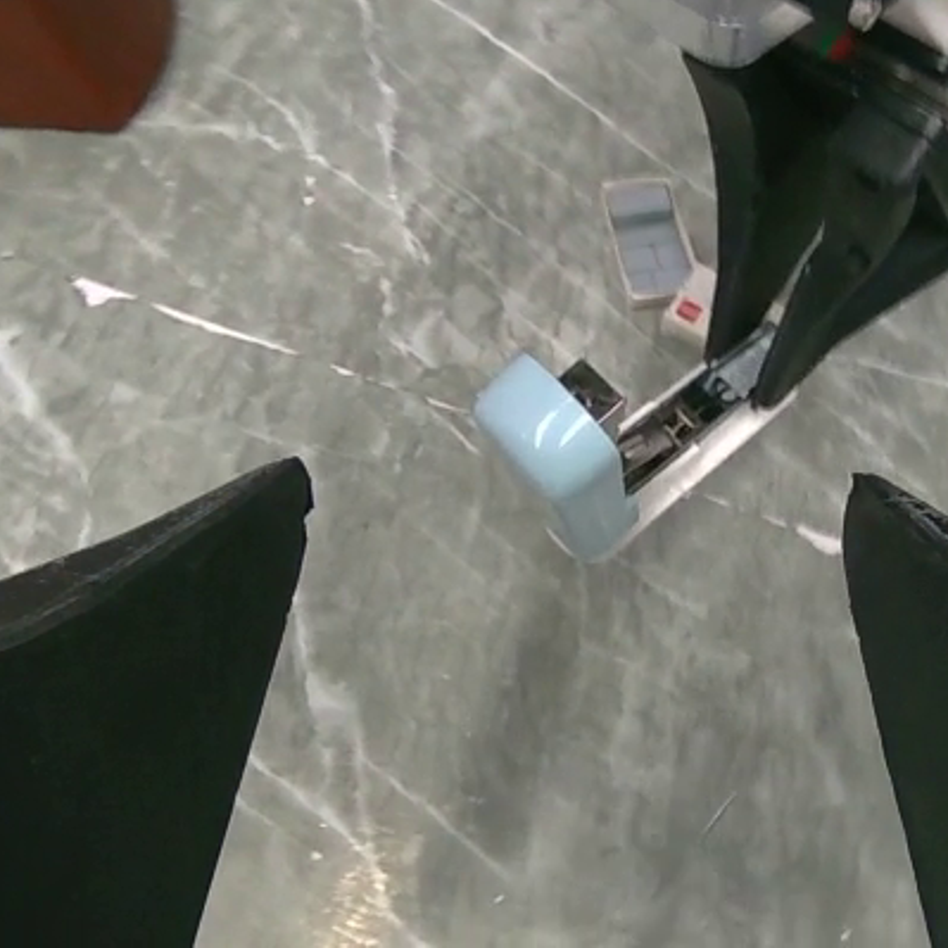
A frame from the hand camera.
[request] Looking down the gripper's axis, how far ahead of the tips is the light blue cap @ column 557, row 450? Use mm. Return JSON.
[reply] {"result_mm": 19}
